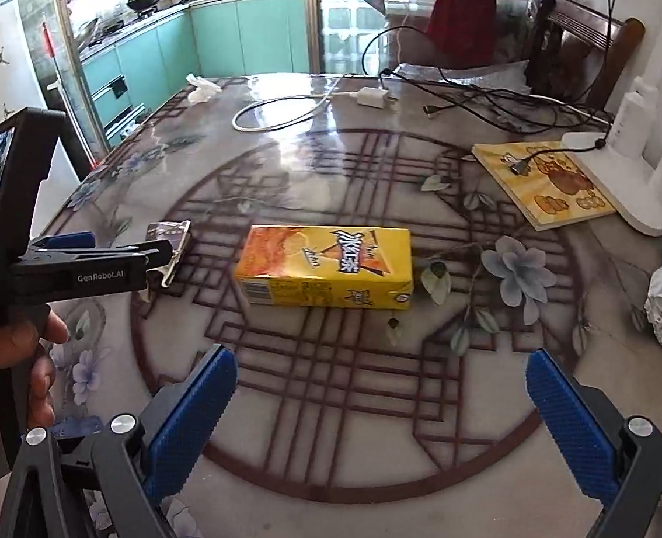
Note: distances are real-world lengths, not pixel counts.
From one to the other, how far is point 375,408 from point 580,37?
83.7 cm

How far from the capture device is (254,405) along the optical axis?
239mm

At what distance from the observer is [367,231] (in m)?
0.282

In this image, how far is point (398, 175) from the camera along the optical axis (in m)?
0.388

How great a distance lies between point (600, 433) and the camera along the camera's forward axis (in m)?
0.059

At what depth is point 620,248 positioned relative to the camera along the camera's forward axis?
290 mm

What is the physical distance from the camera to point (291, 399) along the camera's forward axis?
0.787ft

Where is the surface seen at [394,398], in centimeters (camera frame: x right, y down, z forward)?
(4.1, 8.9, 23.3)

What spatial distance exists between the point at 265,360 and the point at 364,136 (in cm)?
31.7

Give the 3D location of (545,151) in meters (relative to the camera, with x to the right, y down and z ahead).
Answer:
(0.263, -0.146, 0.371)

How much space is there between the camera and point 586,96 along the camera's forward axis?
506 mm

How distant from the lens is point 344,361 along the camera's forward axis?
0.838 feet

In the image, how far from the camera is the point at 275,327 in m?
0.278

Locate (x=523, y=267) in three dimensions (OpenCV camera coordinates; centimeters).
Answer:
(17.3, 0.0, 29.1)

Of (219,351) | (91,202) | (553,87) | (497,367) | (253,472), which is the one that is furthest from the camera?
(553,87)

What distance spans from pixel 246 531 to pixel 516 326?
25.0cm

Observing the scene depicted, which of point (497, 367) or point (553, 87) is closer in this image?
point (497, 367)

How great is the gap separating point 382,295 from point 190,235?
203mm

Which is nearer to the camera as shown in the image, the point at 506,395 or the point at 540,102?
the point at 506,395

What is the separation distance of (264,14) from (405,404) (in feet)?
8.987

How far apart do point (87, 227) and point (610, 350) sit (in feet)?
1.919

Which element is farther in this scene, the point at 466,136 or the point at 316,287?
the point at 466,136

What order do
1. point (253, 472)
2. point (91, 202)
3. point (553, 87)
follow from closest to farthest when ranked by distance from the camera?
point (253, 472) → point (91, 202) → point (553, 87)
